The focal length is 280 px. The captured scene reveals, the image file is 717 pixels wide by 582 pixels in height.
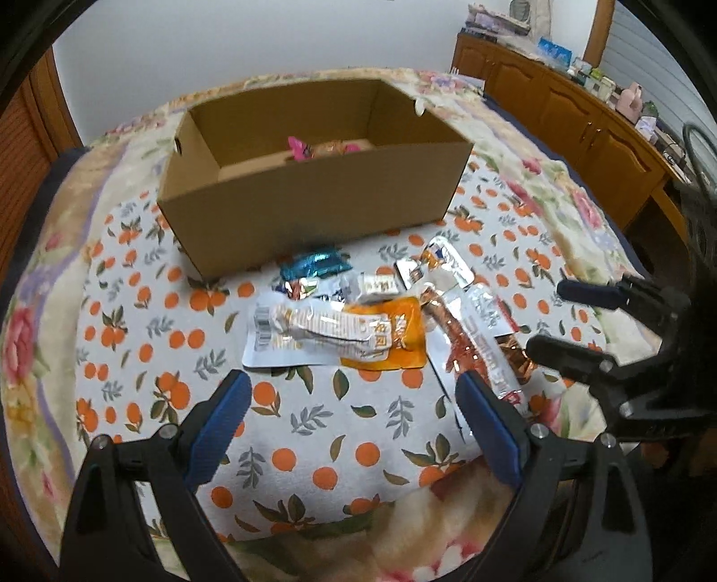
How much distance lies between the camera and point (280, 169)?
19.3 cm

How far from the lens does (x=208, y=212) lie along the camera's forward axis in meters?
0.200

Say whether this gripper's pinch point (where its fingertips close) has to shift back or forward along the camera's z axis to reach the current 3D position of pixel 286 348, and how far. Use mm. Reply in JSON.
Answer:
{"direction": "forward", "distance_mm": 101}

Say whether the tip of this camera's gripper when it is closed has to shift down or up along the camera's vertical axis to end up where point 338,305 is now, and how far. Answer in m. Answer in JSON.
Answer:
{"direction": "up", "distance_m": 0.028}

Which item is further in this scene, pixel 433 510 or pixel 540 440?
pixel 433 510

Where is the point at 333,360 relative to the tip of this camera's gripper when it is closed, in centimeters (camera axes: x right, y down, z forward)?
(-2.0, 2.2, 11.5)

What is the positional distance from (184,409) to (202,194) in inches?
7.56

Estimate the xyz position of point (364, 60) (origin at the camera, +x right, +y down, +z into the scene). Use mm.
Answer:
(56, -1510, 1268)

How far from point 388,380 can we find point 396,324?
5.2 cm

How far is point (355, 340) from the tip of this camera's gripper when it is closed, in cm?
10.5

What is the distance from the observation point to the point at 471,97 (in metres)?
0.754

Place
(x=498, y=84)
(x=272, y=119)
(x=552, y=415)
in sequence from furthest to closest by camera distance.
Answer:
(x=498, y=84) → (x=272, y=119) → (x=552, y=415)

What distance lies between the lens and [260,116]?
1.096 ft

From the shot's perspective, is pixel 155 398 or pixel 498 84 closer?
pixel 155 398

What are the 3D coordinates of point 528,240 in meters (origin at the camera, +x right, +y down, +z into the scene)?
(0.266, -0.088, 0.357)

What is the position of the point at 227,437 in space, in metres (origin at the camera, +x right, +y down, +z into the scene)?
(-0.049, 0.053, 0.087)

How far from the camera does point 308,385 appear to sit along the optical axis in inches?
9.20

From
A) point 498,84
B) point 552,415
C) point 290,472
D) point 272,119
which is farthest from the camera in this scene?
point 498,84

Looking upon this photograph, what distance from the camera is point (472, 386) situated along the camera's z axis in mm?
99

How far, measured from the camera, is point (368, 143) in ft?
1.423

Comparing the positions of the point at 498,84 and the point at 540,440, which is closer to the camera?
the point at 540,440

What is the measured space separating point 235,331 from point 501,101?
5.983 ft

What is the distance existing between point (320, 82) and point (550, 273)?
1.457 ft

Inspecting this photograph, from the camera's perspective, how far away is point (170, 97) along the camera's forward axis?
100.7 cm

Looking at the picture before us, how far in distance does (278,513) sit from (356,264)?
26.2 centimetres

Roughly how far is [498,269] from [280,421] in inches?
11.97

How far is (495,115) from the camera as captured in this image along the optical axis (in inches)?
27.48
